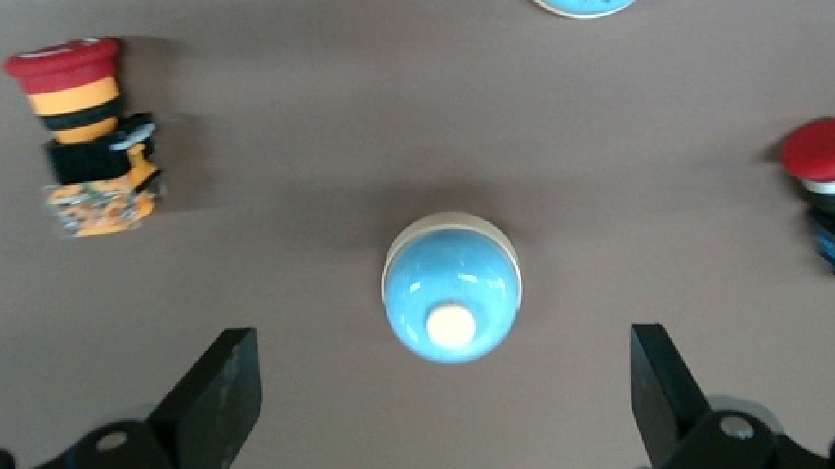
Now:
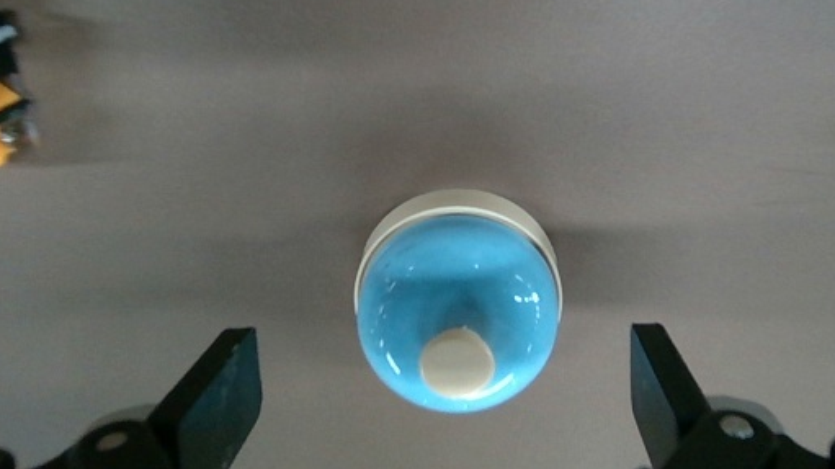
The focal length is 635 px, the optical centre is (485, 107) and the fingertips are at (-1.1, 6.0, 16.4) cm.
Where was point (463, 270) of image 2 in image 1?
[453, 266]
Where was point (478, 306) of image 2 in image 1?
[464, 289]
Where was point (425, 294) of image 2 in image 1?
[429, 283]
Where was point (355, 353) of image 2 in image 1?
[382, 323]
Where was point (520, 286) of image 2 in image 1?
[491, 276]
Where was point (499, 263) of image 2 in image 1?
[477, 260]
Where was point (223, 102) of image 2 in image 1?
[288, 164]
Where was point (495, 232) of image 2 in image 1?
[473, 240]
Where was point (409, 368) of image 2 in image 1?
[420, 332]
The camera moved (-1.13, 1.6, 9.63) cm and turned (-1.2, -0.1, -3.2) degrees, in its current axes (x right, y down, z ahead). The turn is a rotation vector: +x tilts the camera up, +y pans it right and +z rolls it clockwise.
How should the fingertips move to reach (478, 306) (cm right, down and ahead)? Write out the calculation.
Same point in image 1: (464, 289)
Lens distortion: small
Without the rotation = (464, 289) rotated by (1.2, 0.1, 3.2) degrees = (456, 273)
Parallax in y = 273 - 306 = -33 px
Pixels from centre = 273 - 107 = 166 px
Depth = (focal length * move down - pixels from centre * move ahead) / parallax = (635 * 1.6 - 166 * 9.63) / (-33) = (1016 - 1598.58) / (-33) = -582.58 / (-33) = 17.7 cm
Right of the camera = (x - centre x) * depth / focal length = (478 - 485) * 17.7 / 635 = -0.2 cm
Down from the camera = (y - centre y) * depth / focal length = (306 - 107) * 17.7 / 635 = 5.5 cm
Offset = (right, down, depth) - fingertips = (-0.2, 5.5, 17.7) - (-1.1, 6.0, 16.4) = (0.9, -0.5, 1.3) cm
If I closed now, would that point be between the fingertips? maybe
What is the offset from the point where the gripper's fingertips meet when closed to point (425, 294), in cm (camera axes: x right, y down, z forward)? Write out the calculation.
Same point in image 1: (429, 283)
Lens distortion: small
Without the rotation = (429, 283) rotated by (1.2, 0.1, 3.2) degrees = (421, 265)
Parallax in y = 265 - 294 = -29 px
Pixels from centre = 265 - 107 = 158 px
Depth = (focal length * move down - pixels from centre * move ahead) / parallax = (635 * 1.6 - 158 * 9.63) / (-29) = (1016 - 1521.54) / (-29) = -505.54 / (-29) = 17.4 cm
Right of the camera = (x - centre x) * depth / focal length = (425 - 485) * 17.4 / 635 = -1.6 cm
Down from the camera = (y - centre y) * depth / focal length = (294 - 107) * 17.4 / 635 = 5.1 cm
Offset = (right, down, depth) - fingertips = (-1.6, 5.1, 17.4) - (-1.1, 6.0, 16.4) = (-0.5, -0.9, 1.0) cm
If I closed now, would that point be between the fingertips? maybe
